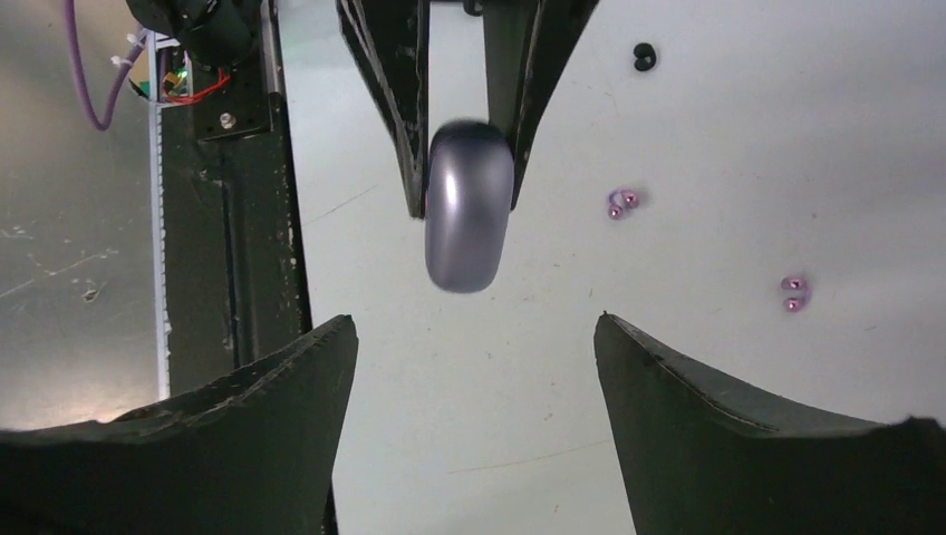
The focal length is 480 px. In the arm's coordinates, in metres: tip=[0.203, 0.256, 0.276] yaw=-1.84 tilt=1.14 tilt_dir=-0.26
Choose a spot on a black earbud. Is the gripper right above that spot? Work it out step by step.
Black earbud: pixel (643, 57)
Going straight down, the gripper lands at: (483, 369)
Error right in the image ≈ 0.154 m
Error up in the image ≈ 0.294 m
Image right, in the arm's axes = (cos(yaw), sin(yaw)) = (cos(-1.84), sin(-1.84)) = (-0.266, -0.964)
Image up, in the arm's axes = (-sin(yaw), cos(yaw)) = (0.964, -0.266)
Move = error right × image right + error up × image up = 0.154 × (-0.266, -0.964) + 0.294 × (0.964, -0.266) = (0.242, -0.227) m
Goal = tip + move = (0.203, 0.256) + (0.242, -0.227) = (0.445, 0.029) m
Length of the move = √(0.242² + (-0.227)²) = 0.332 m
Lined up (within 0.02 m)? 0.332 ≥ 0.02, so no
